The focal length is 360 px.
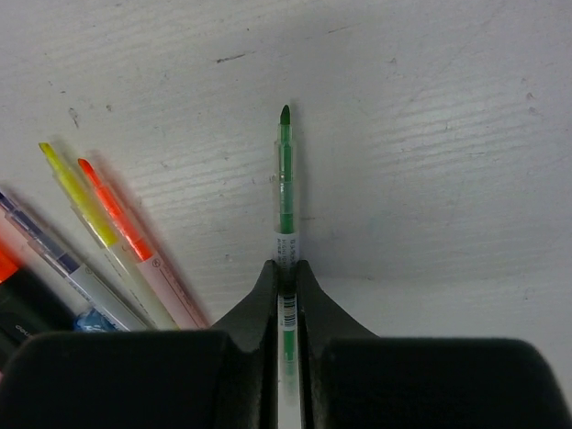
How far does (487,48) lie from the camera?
10.8 centimetres

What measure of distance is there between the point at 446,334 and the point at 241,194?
0.109m

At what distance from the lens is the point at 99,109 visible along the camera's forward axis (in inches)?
5.13

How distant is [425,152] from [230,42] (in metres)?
0.074

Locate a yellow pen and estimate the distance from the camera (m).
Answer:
(84, 209), 0.143 m

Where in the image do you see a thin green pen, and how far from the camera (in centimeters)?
(285, 168), 12.9 centimeters

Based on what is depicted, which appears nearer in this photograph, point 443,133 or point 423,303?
point 443,133

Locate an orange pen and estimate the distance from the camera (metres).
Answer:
(116,209), 0.143 metres

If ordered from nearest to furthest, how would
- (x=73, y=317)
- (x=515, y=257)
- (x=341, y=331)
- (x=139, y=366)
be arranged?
(x=139, y=366) → (x=341, y=331) → (x=515, y=257) → (x=73, y=317)

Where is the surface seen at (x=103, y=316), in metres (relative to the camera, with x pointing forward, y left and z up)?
(0.169, 0.085, -0.048)

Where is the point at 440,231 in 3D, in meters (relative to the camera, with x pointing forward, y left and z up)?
(0.136, -0.059, -0.006)

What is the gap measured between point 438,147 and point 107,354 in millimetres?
118

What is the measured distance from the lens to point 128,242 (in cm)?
14.9

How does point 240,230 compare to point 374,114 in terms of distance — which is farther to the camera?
point 240,230

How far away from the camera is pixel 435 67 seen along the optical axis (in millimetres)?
112

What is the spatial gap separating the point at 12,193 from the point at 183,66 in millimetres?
94

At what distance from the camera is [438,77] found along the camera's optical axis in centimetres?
11.3

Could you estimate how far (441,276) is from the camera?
145 mm

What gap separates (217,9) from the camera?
11.2 cm

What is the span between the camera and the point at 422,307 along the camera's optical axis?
153 mm
